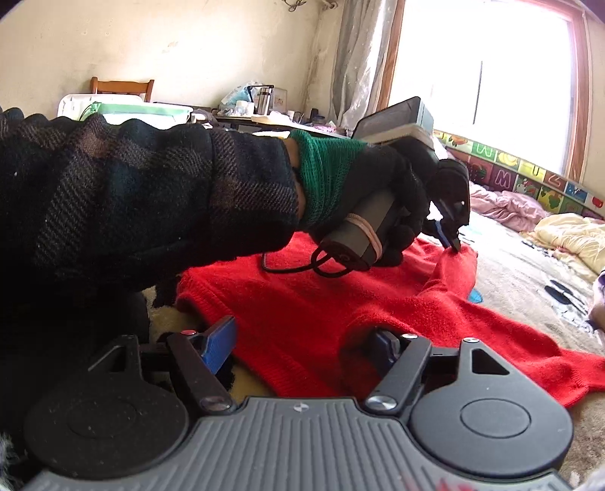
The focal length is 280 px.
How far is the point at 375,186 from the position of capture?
0.21 meters

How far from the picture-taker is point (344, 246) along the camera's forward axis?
205 millimetres

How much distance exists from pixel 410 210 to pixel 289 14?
2.52 meters

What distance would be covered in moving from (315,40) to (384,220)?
2.69 metres

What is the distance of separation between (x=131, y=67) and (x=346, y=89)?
5.136ft

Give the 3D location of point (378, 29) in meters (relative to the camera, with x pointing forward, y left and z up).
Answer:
(1.586, -0.616, 1.746)

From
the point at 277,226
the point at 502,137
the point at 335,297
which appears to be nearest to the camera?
the point at 277,226

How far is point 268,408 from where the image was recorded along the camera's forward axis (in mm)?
56

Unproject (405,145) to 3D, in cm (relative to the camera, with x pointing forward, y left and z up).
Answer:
(22.9, -9.6, 10.0)

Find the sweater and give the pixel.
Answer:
(302, 302)

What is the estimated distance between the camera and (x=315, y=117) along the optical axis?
87.54 inches

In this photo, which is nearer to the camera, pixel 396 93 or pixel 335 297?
pixel 335 297

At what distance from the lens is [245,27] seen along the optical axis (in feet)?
5.18

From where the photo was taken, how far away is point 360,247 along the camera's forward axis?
206 mm

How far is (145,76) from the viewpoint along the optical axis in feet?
4.28

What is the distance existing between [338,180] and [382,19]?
7.616 feet

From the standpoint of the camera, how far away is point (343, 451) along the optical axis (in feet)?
0.14

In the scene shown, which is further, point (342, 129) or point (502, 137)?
point (342, 129)
